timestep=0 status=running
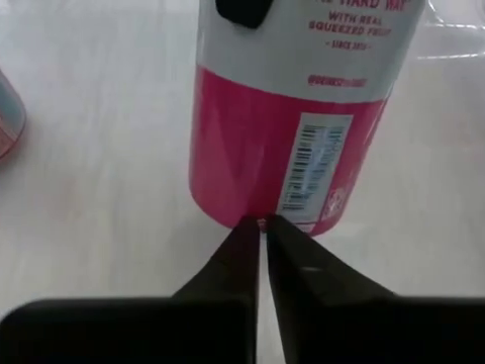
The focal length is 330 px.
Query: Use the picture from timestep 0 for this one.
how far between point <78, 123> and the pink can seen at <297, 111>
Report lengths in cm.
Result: About 15.1cm apart.
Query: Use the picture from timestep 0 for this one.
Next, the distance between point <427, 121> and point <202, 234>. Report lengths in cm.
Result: Just about 17.1cm.
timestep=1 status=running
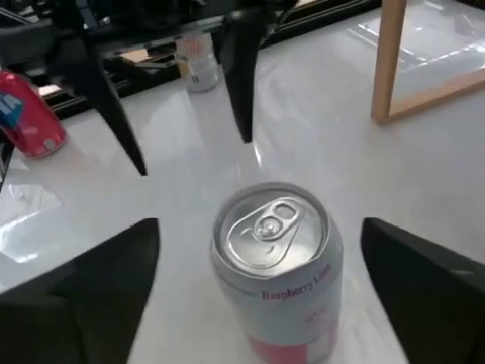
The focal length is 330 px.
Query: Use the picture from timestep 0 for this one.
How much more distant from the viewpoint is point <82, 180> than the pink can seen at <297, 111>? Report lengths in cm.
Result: Point <82, 180> sits 8.2cm further back.
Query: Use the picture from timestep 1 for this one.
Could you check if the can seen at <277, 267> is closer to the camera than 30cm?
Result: Yes.
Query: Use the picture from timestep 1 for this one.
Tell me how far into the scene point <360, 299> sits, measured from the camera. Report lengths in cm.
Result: It's 24.3cm away.
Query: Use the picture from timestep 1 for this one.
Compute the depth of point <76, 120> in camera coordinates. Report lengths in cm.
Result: Roughly 51.0cm from the viewpoint.
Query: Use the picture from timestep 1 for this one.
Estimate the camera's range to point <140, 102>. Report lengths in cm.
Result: The camera is 50.8cm from point <140, 102>.
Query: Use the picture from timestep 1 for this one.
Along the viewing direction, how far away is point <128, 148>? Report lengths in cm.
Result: I'd estimate 21.1cm.
